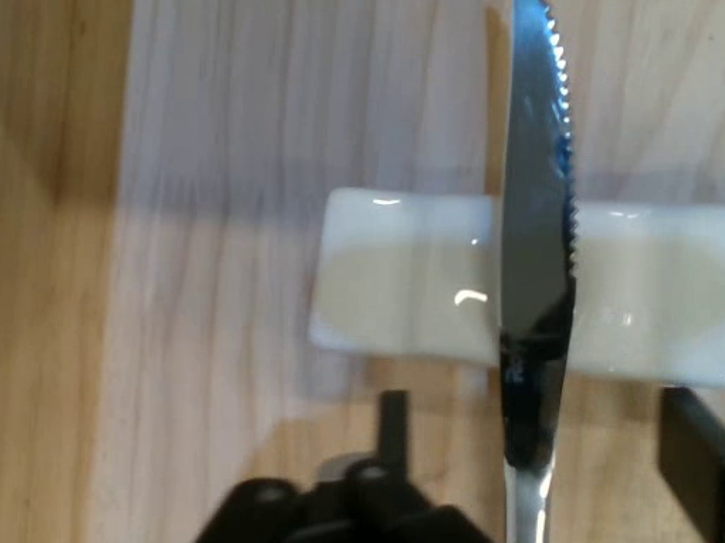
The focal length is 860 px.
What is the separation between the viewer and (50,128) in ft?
0.818

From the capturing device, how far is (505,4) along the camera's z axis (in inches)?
9.00

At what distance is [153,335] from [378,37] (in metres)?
0.106

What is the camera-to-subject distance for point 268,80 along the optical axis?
0.798 feet

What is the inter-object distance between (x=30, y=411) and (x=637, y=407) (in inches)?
6.72

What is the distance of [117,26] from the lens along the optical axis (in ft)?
0.832

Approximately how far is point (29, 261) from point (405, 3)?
0.126 metres

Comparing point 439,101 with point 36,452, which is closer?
point 439,101

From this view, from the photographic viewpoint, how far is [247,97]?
24.5 centimetres

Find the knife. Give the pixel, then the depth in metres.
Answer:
(538, 267), 0.200 metres

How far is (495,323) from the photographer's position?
0.207 m

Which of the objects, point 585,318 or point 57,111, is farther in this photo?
point 57,111

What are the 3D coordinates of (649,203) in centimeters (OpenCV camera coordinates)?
(7.0, -1.7, 20.8)

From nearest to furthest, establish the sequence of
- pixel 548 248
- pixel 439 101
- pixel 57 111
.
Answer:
1. pixel 548 248
2. pixel 439 101
3. pixel 57 111

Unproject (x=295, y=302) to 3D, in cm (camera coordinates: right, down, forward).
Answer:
(-1.9, 0.9, 24.0)

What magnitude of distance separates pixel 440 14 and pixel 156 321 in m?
0.117

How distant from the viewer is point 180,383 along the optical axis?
9.75 inches

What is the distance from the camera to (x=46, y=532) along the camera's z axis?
0.256 metres
